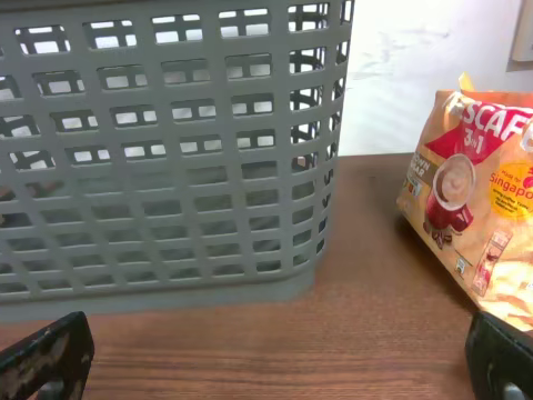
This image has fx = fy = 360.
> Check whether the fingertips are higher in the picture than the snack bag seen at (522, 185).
no
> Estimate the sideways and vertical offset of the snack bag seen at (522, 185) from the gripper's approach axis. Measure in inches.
right by 6.6 in; down by 1.0 in
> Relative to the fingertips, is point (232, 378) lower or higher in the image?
lower
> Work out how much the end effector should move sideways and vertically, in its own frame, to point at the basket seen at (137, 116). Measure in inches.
left by 3.5 in; up by 1.0 in
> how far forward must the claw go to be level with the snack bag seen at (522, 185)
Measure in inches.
6.4 in
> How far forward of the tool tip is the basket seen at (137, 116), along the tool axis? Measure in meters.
0.147 m
